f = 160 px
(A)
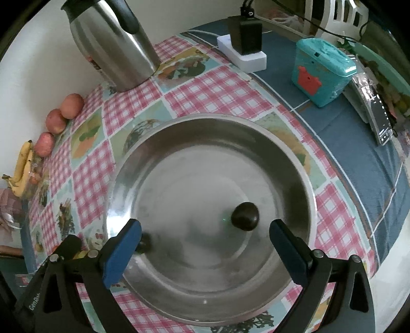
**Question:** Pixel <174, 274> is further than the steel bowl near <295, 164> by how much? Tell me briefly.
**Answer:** Pixel <174, 274> is farther by 2.6cm.

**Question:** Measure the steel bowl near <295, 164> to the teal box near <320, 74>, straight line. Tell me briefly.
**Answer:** My estimate is 13.4cm.

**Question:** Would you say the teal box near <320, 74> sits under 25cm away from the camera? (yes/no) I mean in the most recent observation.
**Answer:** Yes.

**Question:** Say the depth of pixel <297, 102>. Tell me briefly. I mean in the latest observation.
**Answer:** Its depth is about 18.5cm.

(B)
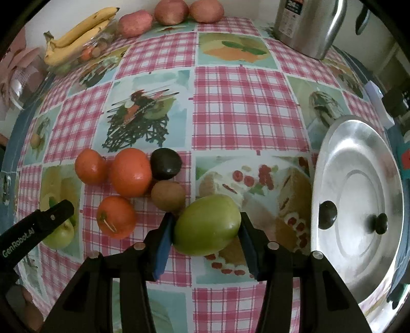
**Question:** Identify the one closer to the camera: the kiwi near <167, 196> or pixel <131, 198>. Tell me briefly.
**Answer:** The kiwi near <167, 196> sits closer.

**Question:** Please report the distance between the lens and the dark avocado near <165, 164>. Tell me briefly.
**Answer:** Maybe 12.1cm.

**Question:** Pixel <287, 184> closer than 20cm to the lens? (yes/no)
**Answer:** Yes.

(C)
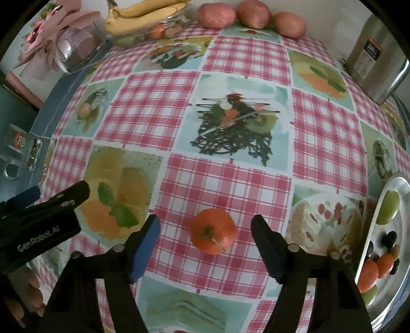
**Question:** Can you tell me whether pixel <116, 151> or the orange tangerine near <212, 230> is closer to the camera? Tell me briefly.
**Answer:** That's the orange tangerine near <212, 230>.

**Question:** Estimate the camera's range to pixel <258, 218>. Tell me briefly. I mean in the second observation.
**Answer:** I'd estimate 12.6cm.

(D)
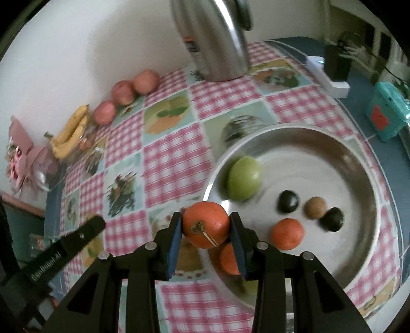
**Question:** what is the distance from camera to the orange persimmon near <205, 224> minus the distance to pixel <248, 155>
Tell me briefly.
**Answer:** Close to -9.2cm.

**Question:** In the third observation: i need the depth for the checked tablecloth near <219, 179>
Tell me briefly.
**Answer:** Around 14.5cm.

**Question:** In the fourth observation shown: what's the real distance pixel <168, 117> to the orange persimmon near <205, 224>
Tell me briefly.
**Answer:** Straight line: 25.7cm.

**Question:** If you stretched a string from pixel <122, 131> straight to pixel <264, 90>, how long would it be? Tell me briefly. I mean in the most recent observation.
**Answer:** My estimate is 33.3cm.

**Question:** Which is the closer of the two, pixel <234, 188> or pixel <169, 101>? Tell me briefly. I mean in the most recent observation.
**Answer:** Pixel <234, 188> is the nearer one.

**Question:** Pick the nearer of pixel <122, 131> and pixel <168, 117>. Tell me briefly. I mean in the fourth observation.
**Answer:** That would be pixel <168, 117>.

